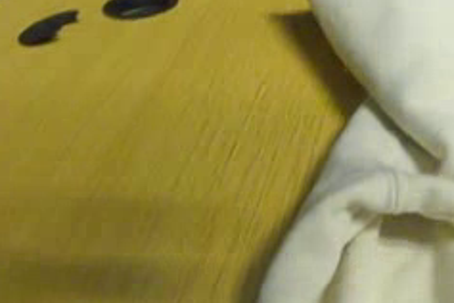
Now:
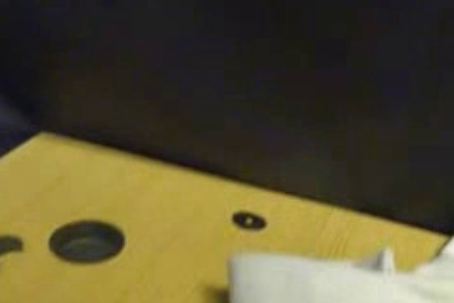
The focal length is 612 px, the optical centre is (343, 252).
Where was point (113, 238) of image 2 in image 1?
out of view
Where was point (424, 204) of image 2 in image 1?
out of view
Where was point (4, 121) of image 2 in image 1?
out of view
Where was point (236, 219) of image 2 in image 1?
out of view
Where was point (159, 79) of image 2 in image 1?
out of view
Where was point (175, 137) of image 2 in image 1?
out of view
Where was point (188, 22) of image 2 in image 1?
out of view
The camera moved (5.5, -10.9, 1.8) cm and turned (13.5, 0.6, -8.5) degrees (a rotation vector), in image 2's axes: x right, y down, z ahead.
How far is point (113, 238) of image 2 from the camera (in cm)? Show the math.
Same point in image 1: out of view, so can't triangulate
Estimated depth ≈ 40.9 cm
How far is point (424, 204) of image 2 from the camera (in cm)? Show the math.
Same point in image 1: out of view, so can't triangulate
Estimated depth ≈ 45.8 cm
